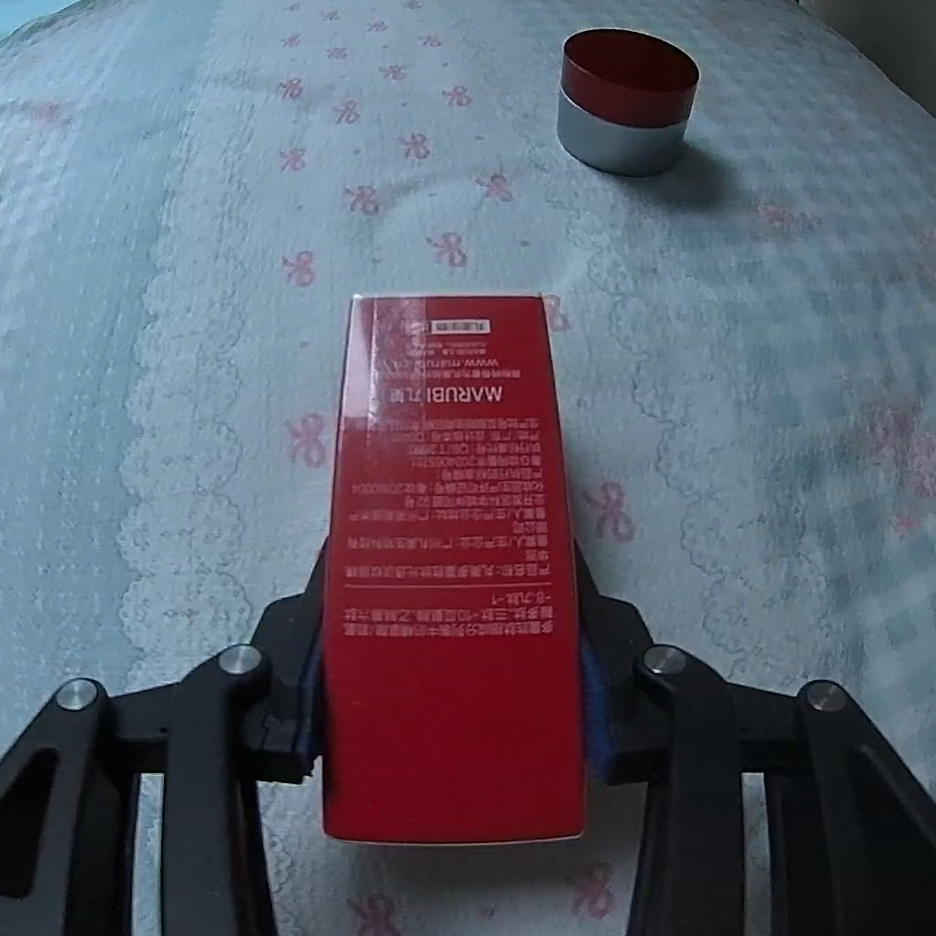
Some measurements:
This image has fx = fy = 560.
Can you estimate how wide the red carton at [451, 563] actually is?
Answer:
approx. 4.1 cm
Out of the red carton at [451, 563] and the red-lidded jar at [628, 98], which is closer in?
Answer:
the red carton
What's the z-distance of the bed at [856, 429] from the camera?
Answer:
approx. 13.7 cm
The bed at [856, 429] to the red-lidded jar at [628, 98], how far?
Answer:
approx. 13.2 cm
